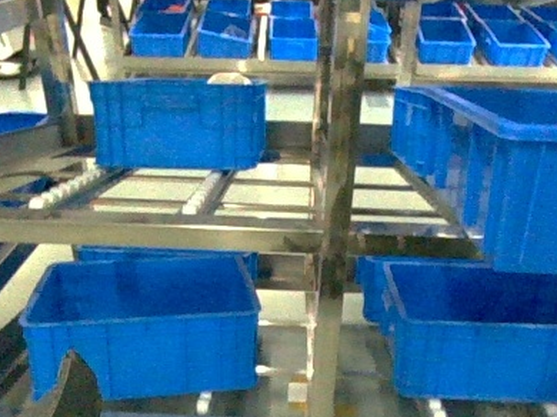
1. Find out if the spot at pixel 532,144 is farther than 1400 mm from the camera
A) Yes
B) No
B)
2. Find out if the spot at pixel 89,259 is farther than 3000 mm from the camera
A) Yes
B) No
B)
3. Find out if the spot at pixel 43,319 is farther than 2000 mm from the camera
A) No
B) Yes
A)
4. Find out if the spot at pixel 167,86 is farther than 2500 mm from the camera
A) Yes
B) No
B)
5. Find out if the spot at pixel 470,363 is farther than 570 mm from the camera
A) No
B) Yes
B)
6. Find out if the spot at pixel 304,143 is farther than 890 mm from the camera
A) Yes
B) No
A)
